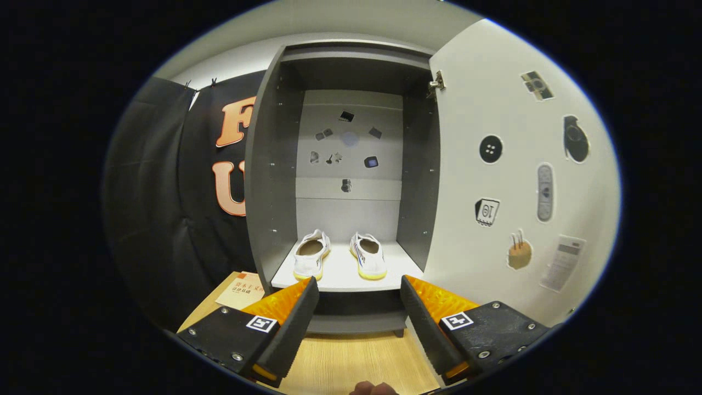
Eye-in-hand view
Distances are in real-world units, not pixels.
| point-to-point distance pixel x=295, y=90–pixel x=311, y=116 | 5 in |
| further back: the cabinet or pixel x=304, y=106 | pixel x=304, y=106 |
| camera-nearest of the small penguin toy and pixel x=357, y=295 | no small penguin toy visible |
